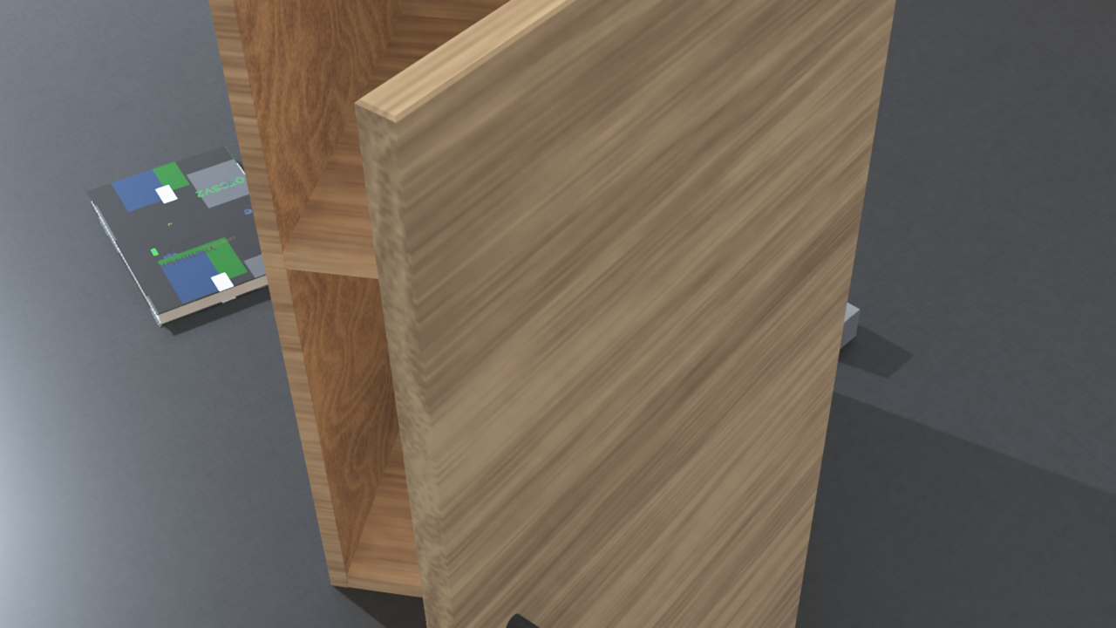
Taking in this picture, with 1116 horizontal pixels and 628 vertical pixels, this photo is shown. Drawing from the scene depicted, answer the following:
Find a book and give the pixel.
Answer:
[185,234]

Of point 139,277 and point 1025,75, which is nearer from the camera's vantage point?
point 139,277

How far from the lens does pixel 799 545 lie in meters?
0.79

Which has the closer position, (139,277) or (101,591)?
(101,591)

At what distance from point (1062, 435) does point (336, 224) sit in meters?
0.56

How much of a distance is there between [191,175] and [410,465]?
86.6 cm

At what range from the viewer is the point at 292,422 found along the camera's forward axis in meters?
1.04

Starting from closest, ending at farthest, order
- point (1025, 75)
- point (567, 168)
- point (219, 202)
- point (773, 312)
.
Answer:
point (567, 168)
point (773, 312)
point (219, 202)
point (1025, 75)

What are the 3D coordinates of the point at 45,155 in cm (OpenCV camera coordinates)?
(-46.6, -14.4, 128.8)

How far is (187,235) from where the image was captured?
1.18m

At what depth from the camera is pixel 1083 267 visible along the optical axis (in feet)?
3.77

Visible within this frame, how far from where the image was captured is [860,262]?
115.8 centimetres

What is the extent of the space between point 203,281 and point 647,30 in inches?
30.83

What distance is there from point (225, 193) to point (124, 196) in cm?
8.7

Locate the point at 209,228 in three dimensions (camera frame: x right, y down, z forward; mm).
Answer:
(-291, -71, 1184)

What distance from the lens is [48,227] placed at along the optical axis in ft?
3.98

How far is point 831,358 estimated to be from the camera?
0.69 m

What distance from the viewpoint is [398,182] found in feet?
1.16
